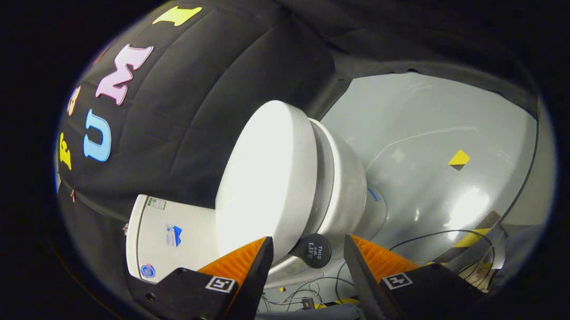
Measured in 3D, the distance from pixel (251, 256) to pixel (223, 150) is 33.6 in.
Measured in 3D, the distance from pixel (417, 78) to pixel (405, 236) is 25.2 in.
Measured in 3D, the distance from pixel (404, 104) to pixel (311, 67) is 21.5 in.
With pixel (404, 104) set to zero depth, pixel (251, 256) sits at -14.8 in.
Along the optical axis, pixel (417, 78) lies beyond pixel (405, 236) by 5.1 in.
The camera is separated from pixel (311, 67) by 31.4 in.
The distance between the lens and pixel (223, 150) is 34.9 in.
